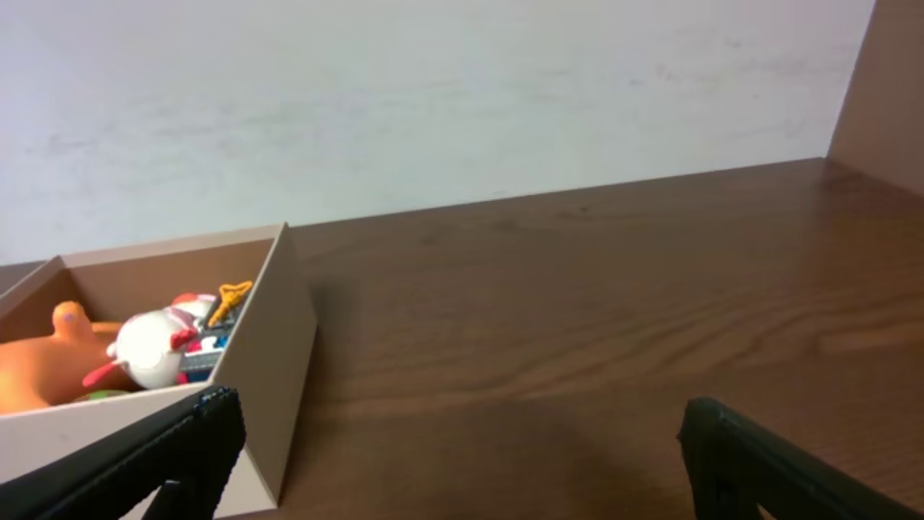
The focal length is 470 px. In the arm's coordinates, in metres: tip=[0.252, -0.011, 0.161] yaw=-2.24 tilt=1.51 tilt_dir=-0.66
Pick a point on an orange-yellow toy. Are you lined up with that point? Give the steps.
Orange-yellow toy: pixel (46, 363)
Going straight down, the gripper lands: below the image
Offset right in the image ≈ -0.263 m
Offset up in the image ≈ 0.147 m
Image right, in the arm's axes = (cos(yaw), sin(yaw)) = (cos(-2.24), sin(-2.24)) = (-0.620, -0.784)
Image up, in the arm's axes = (-sin(yaw), cos(yaw)) = (0.784, -0.620)
Move = offset right * image right + offset up * image up = -0.263 * (-0.620, -0.784) + 0.147 * (0.784, -0.620) = (0.278, 0.115) m
Goal = tip + move = (0.252, -0.011) + (0.278, 0.115) = (0.530, 0.104) m
Distance to move = sqrt(0.278^2 + 0.115^2) = 0.301 m
Lined up (within 0.02 m)? 0.301 >= 0.02, so no
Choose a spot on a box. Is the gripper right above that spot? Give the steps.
Box: pixel (126, 280)
Going straight down, the gripper lands: below the image
Offset right in the image ≈ -0.288 m
Offset up in the image ≈ 0.255 m
Image right, in the arm's axes = (cos(yaw), sin(yaw)) = (cos(-2.24), sin(-2.24)) = (-0.620, -0.784)
Image up, in the arm's axes = (-sin(yaw), cos(yaw)) = (0.784, -0.620)
Move = offset right * image right + offset up * image up = -0.288 * (-0.620, -0.784) + 0.255 * (0.784, -0.620) = (0.378, 0.068) m
Goal = tip + move = (0.252, -0.011) + (0.378, 0.068) = (0.630, 0.057) m
Distance to move = sqrt(0.378^2 + 0.068^2) = 0.384 m
Lined up (within 0.02 m)? 0.384 >= 0.02, so no
